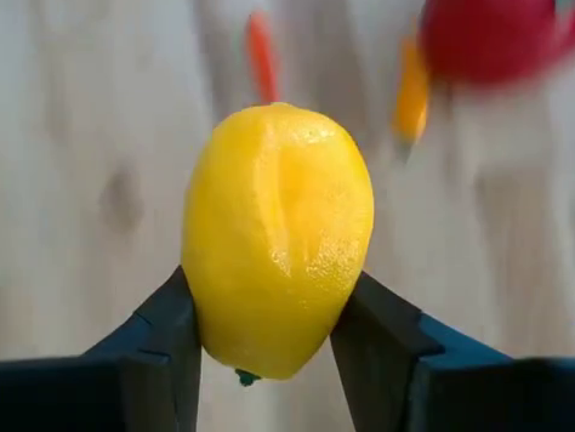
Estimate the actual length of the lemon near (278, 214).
Approx. 0.061m
